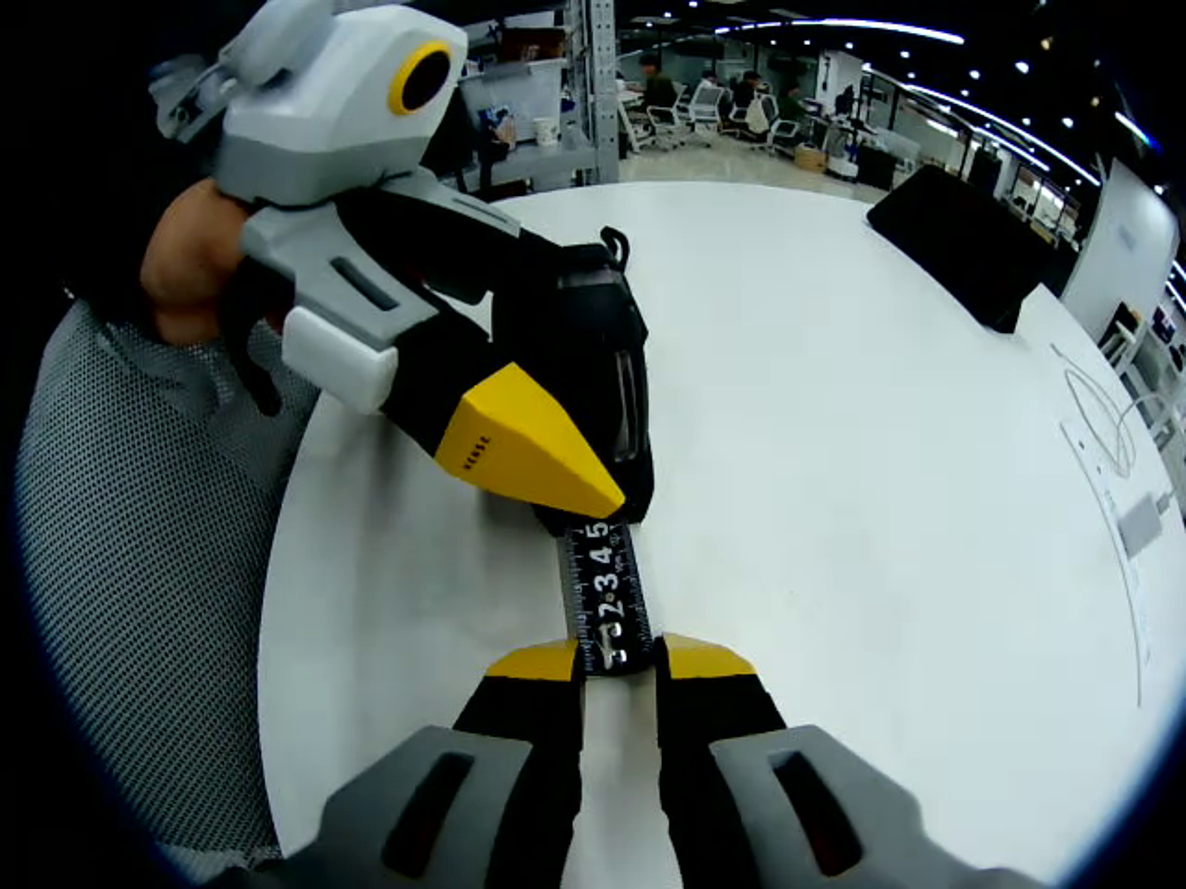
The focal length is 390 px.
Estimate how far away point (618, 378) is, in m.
0.106
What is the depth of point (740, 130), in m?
3.209
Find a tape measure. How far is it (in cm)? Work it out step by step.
Pixel: (599, 565)
Opposite edges: (567, 606), (642, 591)
Size in pixels = √((642 − 567)² + (606 − 591)²) = 76 px
Physical size ≈ 2.4 cm
Distance from the camera = focal length × physical size ÷ size in pixels = 390 × 2.4 ÷ 76 = 12.3 cm
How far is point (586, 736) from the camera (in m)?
0.105
